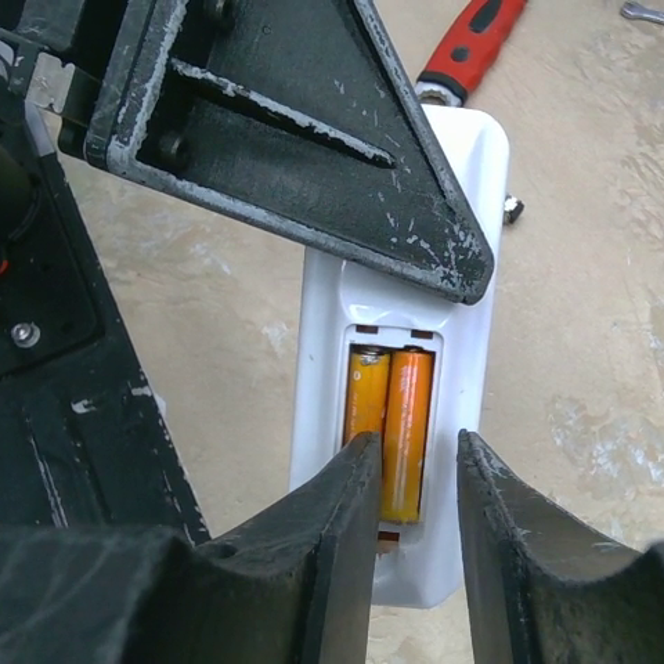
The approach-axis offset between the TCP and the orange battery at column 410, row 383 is 1cm.
